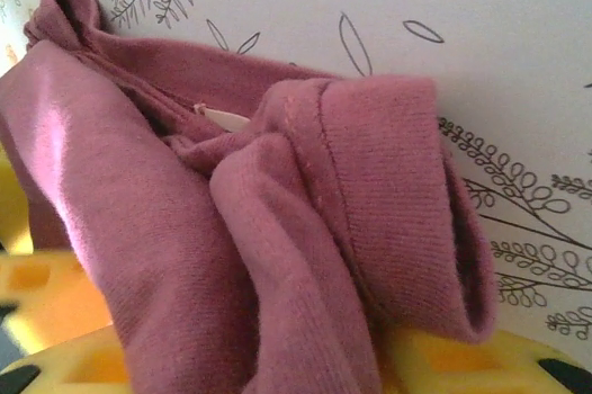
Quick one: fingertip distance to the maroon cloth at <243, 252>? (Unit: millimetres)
That's about 30 millimetres.

